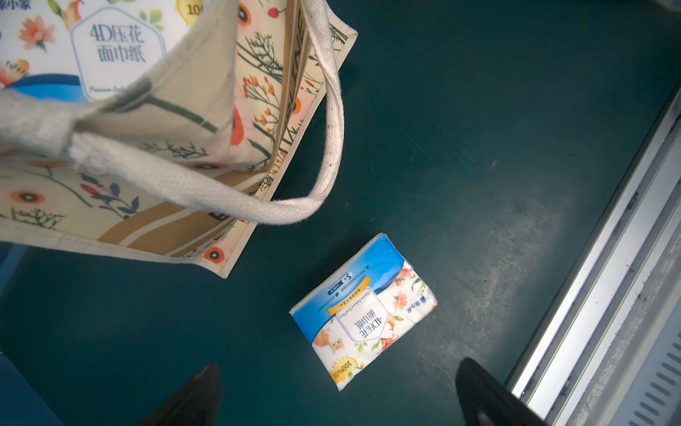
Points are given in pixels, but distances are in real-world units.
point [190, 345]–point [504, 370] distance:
0.402 metres
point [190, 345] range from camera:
0.334 metres
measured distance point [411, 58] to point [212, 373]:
0.390 metres
